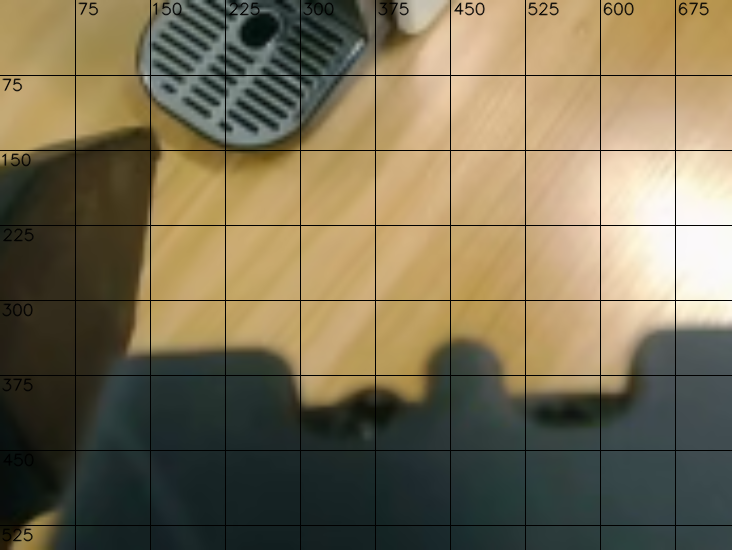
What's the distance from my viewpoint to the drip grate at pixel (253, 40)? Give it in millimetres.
333 millimeters
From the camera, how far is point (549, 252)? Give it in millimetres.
337 millimeters
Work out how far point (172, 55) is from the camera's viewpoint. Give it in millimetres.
336 millimeters
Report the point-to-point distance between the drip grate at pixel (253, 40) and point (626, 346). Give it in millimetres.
210 millimeters
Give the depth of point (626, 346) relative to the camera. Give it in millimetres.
328 millimeters
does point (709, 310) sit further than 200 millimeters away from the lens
Yes
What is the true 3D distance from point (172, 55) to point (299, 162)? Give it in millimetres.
71 millimeters
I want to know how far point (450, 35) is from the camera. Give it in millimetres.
354 millimeters
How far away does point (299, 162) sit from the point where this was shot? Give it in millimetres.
352 millimeters
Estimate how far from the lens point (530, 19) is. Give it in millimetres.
351 millimeters
